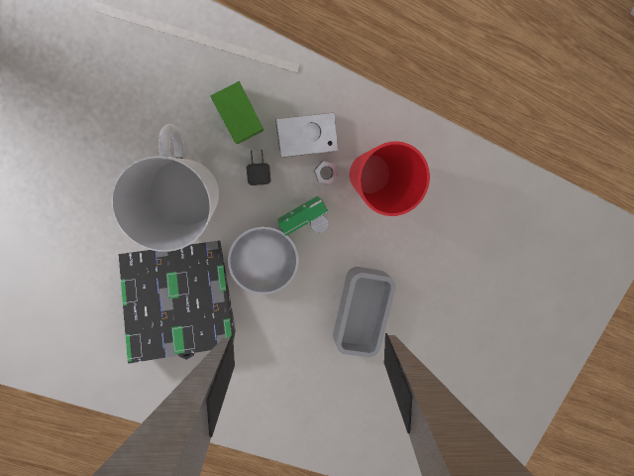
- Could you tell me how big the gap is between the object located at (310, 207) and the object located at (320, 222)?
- Approximately 0.4 centimetres.
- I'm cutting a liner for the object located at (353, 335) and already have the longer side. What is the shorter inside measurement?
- Approximately 4.8 centimetres.
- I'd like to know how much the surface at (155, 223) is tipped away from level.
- Approximately 88°.
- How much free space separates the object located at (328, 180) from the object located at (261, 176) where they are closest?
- Approximately 5.5 centimetres.
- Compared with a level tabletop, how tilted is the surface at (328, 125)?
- Approximately 0°.
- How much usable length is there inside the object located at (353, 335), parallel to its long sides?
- Approximately 10.2 centimetres.
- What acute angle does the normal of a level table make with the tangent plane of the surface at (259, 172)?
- Approximately 89°.
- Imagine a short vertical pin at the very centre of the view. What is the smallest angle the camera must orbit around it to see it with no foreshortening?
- Approximately 76°.
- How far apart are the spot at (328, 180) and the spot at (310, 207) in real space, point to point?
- Approximately 4.7 centimetres.
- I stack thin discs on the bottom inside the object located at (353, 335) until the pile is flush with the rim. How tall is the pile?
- Approximately 2.2 centimetres.
